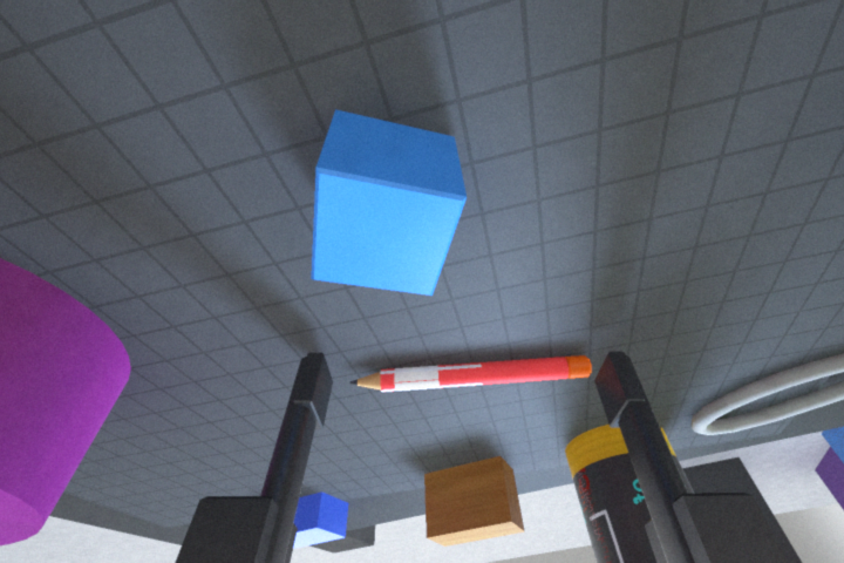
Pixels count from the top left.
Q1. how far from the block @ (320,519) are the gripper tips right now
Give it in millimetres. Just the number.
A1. 166

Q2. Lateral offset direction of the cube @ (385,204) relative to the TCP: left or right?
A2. left

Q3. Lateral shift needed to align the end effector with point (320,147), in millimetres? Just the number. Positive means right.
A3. -36

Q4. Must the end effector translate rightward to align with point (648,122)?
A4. Yep.

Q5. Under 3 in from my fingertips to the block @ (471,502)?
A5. Nope.

